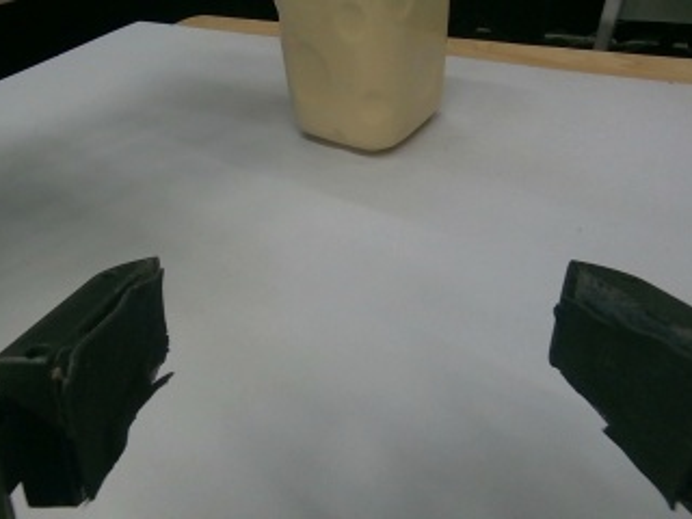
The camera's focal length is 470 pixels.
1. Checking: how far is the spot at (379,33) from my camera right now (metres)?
0.244 metres.
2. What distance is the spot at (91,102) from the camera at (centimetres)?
41.2 centimetres.
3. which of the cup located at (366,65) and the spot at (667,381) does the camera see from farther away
The cup located at (366,65).
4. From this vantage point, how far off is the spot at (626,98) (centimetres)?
32.4 centimetres.
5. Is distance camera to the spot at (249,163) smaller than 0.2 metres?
No.
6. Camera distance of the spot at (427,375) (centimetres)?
18.3 centimetres.
